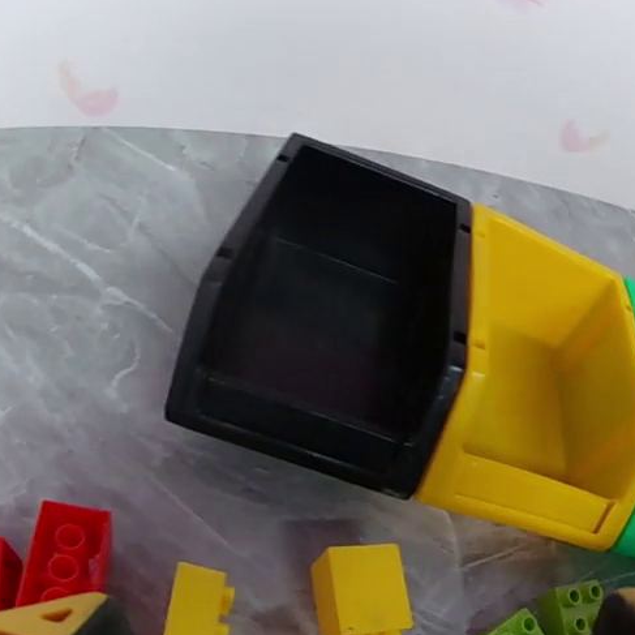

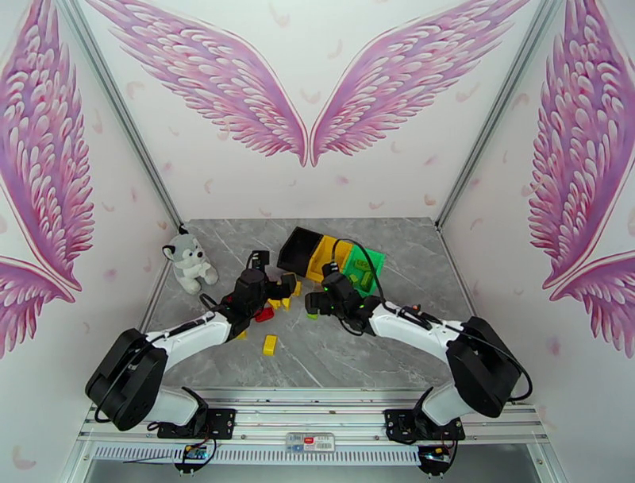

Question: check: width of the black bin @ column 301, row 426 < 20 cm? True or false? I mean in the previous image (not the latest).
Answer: true

